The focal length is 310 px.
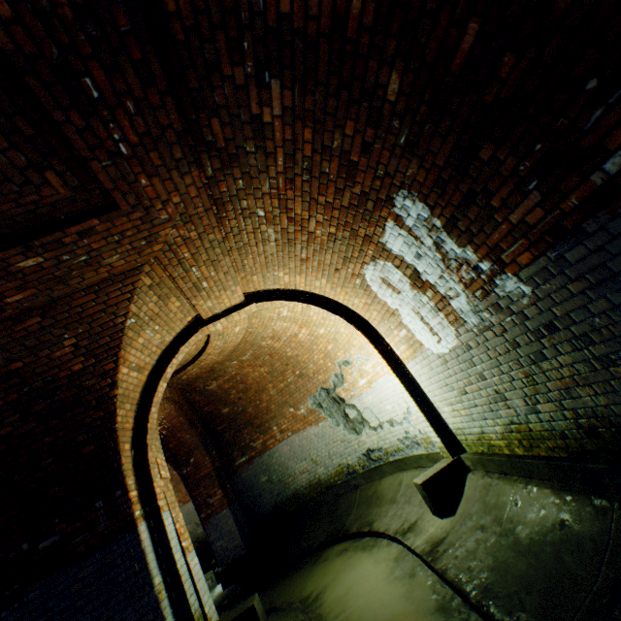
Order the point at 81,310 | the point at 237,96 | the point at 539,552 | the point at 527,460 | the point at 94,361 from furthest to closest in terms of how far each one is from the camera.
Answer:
the point at 94,361
the point at 81,310
the point at 527,460
the point at 539,552
the point at 237,96

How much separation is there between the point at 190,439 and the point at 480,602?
723 cm

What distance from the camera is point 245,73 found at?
243 centimetres

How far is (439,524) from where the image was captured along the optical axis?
4.47 metres

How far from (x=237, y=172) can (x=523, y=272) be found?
286 cm

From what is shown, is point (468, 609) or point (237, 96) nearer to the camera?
point (237, 96)

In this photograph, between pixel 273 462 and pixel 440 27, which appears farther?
pixel 273 462

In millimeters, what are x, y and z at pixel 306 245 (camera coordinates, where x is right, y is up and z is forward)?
(-63, 946, 4484)

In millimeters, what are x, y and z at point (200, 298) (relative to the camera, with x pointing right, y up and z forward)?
(-1748, 193, 4930)

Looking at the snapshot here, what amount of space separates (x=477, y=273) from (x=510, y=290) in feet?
1.08

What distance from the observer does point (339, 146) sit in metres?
2.92

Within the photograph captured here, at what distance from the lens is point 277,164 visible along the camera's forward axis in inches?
127

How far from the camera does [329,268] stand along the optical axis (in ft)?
16.0

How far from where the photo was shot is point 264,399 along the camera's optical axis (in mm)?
9062

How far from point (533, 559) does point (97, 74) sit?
17.1 ft

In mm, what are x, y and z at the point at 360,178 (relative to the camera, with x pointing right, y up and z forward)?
(506, 1342, 3146)

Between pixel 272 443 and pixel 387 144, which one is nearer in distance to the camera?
pixel 387 144

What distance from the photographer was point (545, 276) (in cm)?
237

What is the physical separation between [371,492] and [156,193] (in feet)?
24.3

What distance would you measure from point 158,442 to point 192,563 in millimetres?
1866

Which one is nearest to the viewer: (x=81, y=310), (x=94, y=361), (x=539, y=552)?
(x=539, y=552)

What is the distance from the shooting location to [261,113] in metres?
2.73

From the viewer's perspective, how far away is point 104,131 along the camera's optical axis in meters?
2.34
